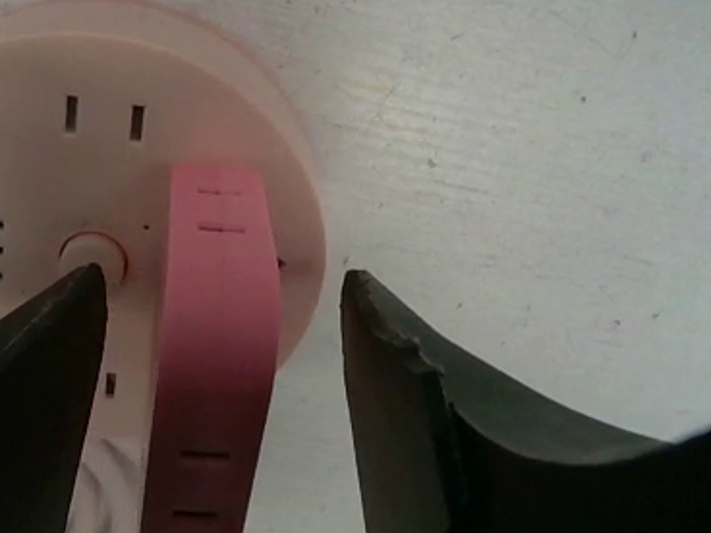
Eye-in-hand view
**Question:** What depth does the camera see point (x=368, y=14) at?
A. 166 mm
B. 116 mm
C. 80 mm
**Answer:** A

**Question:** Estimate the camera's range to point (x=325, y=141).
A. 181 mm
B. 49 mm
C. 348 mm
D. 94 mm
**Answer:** A

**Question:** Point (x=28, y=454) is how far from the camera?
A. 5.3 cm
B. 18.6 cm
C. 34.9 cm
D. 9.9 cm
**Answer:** D

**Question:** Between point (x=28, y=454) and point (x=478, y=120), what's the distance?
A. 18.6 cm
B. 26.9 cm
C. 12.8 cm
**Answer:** C

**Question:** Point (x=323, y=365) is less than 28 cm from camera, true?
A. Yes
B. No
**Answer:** A

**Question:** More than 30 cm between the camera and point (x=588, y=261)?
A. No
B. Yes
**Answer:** A

